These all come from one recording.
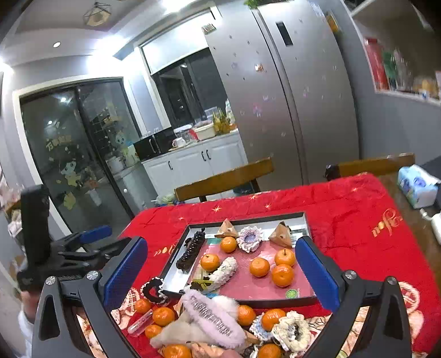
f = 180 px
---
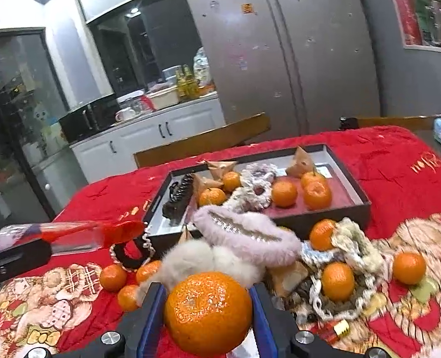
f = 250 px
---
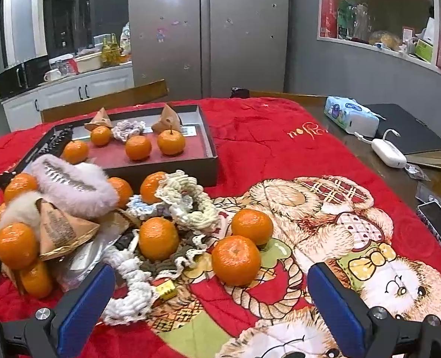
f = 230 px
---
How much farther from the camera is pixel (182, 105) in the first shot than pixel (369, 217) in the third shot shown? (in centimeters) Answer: 188.6
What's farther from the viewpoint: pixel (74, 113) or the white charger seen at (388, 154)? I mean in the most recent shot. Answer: pixel (74, 113)
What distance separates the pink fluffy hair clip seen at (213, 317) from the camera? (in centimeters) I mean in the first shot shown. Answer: 19.5
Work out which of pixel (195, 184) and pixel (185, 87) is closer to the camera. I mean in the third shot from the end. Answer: pixel (195, 184)
